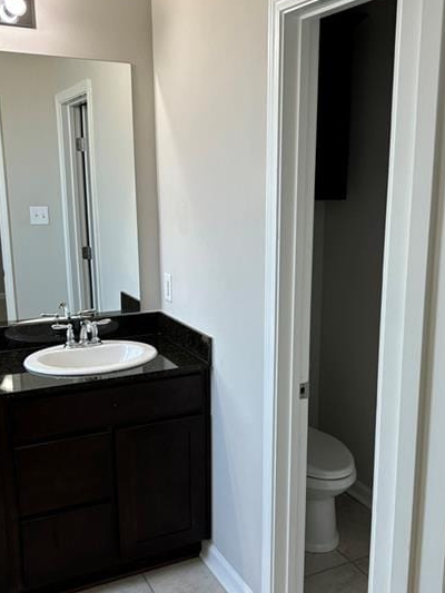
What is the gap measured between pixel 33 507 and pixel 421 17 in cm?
207

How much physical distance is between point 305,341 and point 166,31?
1.37m

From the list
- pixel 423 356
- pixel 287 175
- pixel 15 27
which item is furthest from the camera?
pixel 15 27

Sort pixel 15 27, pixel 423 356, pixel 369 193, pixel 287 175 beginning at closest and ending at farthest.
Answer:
pixel 423 356
pixel 287 175
pixel 15 27
pixel 369 193

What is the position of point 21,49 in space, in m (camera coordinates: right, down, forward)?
(-0.75, -0.92, 2.48)

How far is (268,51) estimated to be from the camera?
1.88 m

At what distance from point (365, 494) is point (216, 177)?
1791 mm

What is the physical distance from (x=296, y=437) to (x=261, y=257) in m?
0.59

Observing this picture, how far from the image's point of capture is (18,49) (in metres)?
2.47

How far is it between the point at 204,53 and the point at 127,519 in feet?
5.63

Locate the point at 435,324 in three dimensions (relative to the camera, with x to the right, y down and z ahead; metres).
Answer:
(0.24, 0.03, 0.70)

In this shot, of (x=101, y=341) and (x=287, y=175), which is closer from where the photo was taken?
(x=287, y=175)

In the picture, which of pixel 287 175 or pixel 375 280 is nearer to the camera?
pixel 287 175

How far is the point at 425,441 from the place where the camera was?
0.72m

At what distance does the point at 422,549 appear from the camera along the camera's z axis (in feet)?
2.44

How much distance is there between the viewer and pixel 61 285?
8.89 ft

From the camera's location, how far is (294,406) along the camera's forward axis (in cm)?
202

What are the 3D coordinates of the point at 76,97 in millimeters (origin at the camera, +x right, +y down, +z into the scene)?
(-583, -795, 2634)

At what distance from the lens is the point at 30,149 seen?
2.62 m

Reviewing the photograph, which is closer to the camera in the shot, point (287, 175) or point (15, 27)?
point (287, 175)

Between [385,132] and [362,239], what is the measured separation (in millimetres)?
484

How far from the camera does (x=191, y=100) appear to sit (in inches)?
93.7

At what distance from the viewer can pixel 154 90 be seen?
2692 mm
